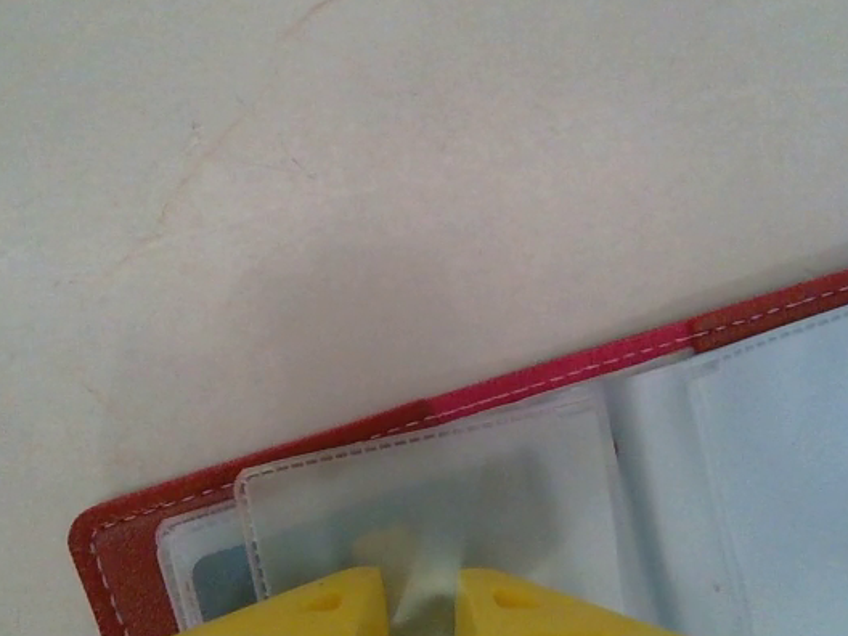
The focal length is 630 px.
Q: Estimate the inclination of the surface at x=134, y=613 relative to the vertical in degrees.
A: 89
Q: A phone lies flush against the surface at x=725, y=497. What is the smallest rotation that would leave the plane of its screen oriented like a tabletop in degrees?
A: 0
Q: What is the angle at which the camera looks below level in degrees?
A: 84
